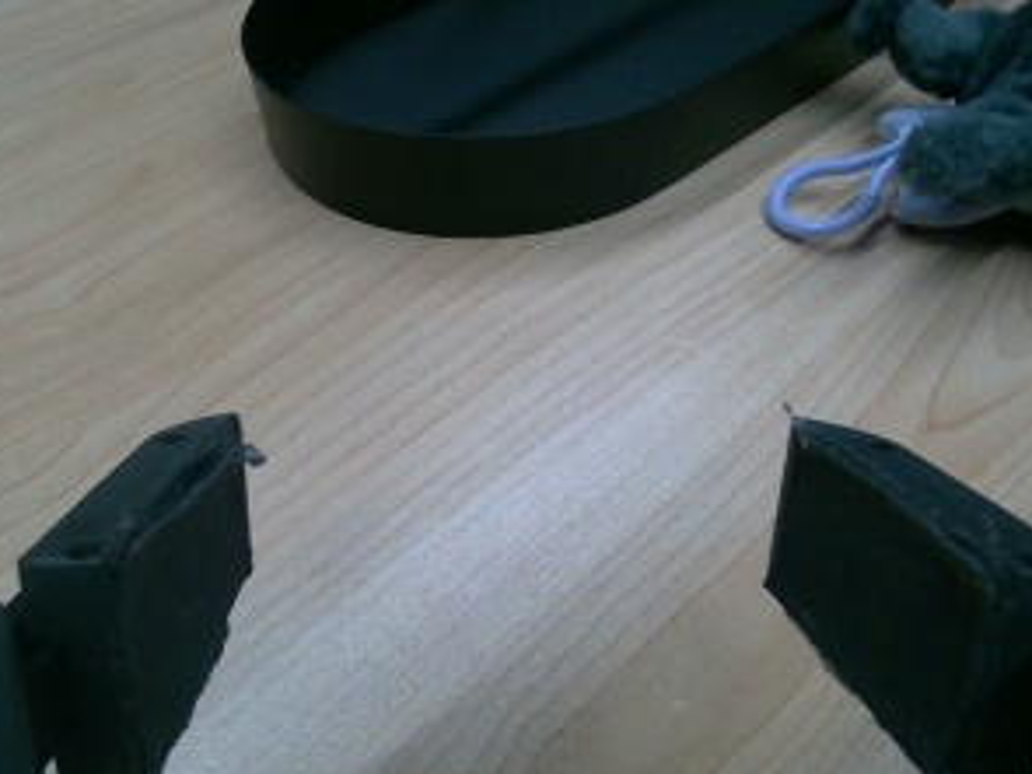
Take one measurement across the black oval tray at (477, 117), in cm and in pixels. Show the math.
Physical span ≈ 15.2 cm
Opposite edges: (264, 117), (771, 117)
Span in pixels = 771 − 264 = 507 px
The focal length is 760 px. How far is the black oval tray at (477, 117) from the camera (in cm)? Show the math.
Depth = focal length × physical span / span in pixels = 760 × 15.2 / 507 = 22.8 cm
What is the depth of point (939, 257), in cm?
19.2
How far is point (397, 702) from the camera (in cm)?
13.4
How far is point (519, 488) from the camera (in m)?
0.159
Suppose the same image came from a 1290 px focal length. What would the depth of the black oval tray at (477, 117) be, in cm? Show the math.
Depth = focal length × physical span / span in pixels = 1290 × 15.2 / 507 = 38.7 cm
